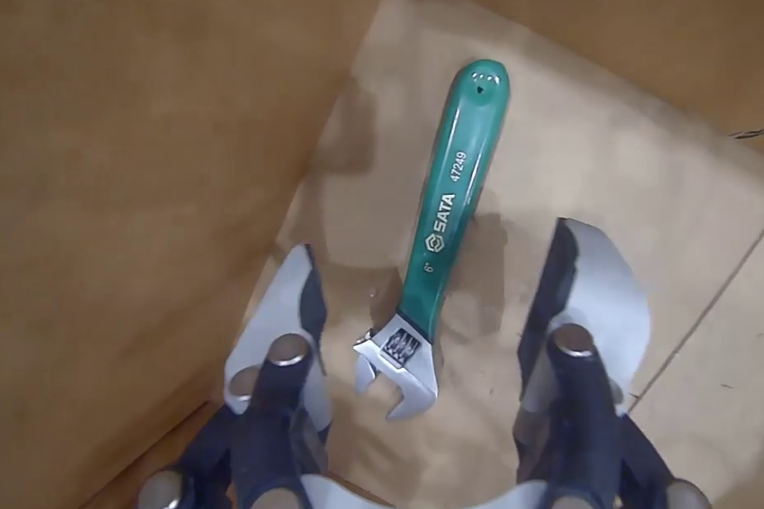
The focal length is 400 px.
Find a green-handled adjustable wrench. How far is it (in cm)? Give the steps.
Pixel: (399, 352)
Endpoints: (393, 380), (470, 63)
Span in pixels = √((470 - 393)² + (380 - 63)²) = 326 px
Physical span ≈ 12.9 cm
Depth = focal length × physical span / span in pixels = 400 × 12.9 / 326 = 15.8 cm
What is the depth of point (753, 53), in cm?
9.5
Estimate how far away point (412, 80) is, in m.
0.156
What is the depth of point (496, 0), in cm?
13.7
